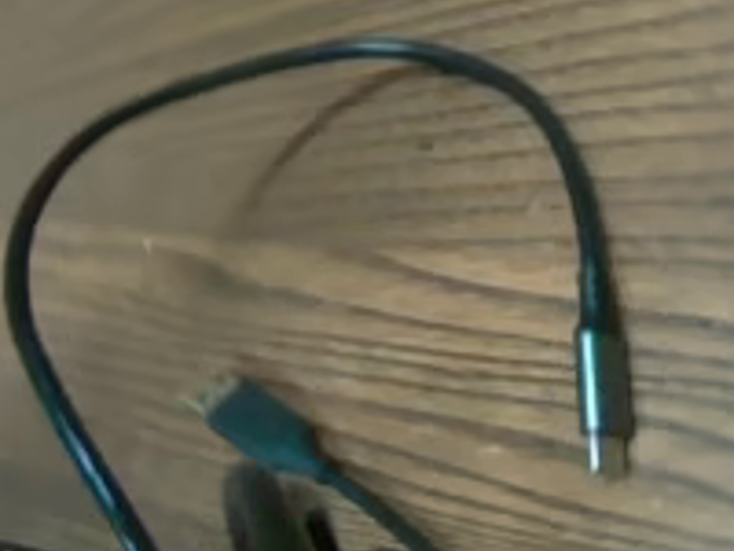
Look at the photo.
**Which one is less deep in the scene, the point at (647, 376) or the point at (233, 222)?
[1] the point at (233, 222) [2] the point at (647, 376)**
2

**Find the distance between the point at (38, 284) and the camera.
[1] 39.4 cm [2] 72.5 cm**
1

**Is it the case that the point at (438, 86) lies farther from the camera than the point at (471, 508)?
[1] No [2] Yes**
2

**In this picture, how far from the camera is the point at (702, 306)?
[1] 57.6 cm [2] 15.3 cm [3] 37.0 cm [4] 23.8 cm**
4

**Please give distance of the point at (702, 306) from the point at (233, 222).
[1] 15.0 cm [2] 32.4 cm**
1

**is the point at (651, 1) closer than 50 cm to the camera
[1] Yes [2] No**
1

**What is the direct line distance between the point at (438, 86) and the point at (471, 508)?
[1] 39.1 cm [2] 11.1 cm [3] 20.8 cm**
2

